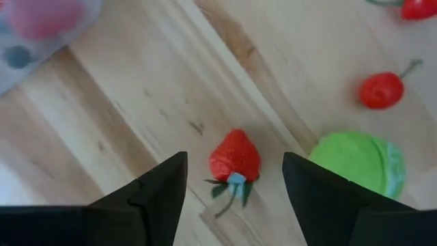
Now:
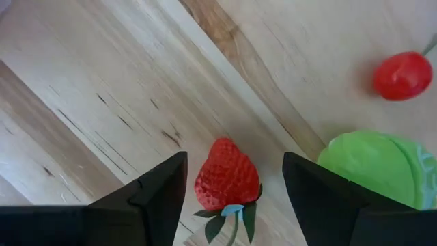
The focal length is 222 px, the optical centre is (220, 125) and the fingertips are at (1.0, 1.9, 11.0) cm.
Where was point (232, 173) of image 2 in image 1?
[240, 153]
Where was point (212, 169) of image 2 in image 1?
[225, 148]
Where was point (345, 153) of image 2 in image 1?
[333, 149]
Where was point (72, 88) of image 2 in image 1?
[128, 86]
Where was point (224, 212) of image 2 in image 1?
[229, 179]
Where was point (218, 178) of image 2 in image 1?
[228, 155]
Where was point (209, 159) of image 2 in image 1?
[223, 142]
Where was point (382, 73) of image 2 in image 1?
[366, 87]
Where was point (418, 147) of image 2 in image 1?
[389, 144]
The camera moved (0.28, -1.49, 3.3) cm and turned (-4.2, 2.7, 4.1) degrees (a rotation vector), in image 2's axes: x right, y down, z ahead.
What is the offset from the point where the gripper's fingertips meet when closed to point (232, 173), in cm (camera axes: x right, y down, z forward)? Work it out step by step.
Same point in image 1: (240, 153)
Lens distortion: small
With the camera's turn undone = (240, 153) rotated by (4.2, -2.7, -4.1) degrees = (231, 135)
Shift in y = 135 - 173 = -38 px
Pixels from centre = 135 - 125 = 10 px
Depth = (focal length * move down - pixels from centre * move ahead) / shift = (222 * (-1.49) - 10 * 3.3) / (-38) = (-330.78 - 33) / (-38) = -363.78 / (-38) = 9.6 cm
Right of the camera = (x - centre x) * depth / focal length = (232 - 220) * 9.6 / 222 = 0.5 cm
Down from the camera = (y - centre y) * depth / focal length = (173 - 125) * 9.6 / 222 = 2.1 cm
From the fingertips = (right, down, depth) - fingertips = (0.5, 2.1, 9.6) - (1.0, 1.9, 11.0) = (-0.5, 0.2, -1.4) cm
If I closed now, would that point be between the fingertips? yes
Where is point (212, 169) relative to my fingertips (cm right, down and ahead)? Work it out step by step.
Same point in image 1: (225, 148)
Lens distortion: small
With the camera's turn undone = (225, 148) rotated by (4.2, -2.7, -4.1) degrees = (216, 132)
Shift in y = 132 - 169 = -37 px
Pixels from centre = 132 - 125 = 7 px
Depth = (focal length * move down - pixels from centre * move ahead) / shift = (222 * (-1.49) - 7 * 3.3) / (-37) = (-330.78 - 23.1) / (-37) = -353.88 / (-37) = 9.6 cm
Right of the camera = (x - centre x) * depth / focal length = (212 - 220) * 9.6 / 222 = -0.3 cm
Down from the camera = (y - centre y) * depth / focal length = (169 - 125) * 9.6 / 222 = 1.9 cm
From the fingertips = (right, down, depth) - fingertips = (-0.3, 1.9, 9.6) - (1.0, 1.9, 11.0) = (-1.3, 0.0, -1.4) cm
If I closed now, would that point be between the fingertips? yes
